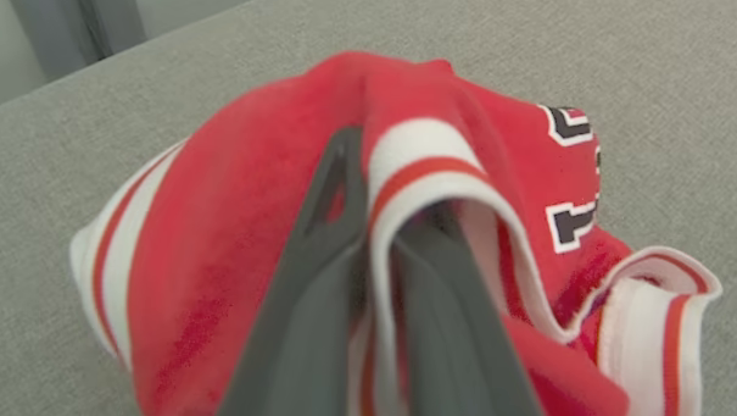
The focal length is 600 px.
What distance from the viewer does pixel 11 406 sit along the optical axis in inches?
9.28

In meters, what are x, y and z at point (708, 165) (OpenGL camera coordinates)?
(0.191, 0.023, -0.328)

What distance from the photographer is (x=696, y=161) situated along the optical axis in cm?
32.9

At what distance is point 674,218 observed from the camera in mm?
307

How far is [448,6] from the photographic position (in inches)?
14.75

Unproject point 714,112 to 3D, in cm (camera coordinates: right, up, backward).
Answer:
(21.0, 5.7, -35.0)

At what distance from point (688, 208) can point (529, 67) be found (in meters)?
0.117

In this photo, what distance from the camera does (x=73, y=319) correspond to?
0.829ft

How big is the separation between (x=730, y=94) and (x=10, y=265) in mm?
404

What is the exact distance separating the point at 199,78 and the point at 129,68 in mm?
42

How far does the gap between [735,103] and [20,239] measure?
15.73 inches

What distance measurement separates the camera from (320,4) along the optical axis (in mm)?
375

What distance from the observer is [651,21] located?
1.266 feet

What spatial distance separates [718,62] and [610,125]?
0.112 metres

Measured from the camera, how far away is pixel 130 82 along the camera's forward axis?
1.070 ft

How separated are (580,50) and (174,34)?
0.828 feet

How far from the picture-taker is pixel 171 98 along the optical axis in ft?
1.046

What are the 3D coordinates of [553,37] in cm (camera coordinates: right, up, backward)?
(11.8, 10.8, -36.6)
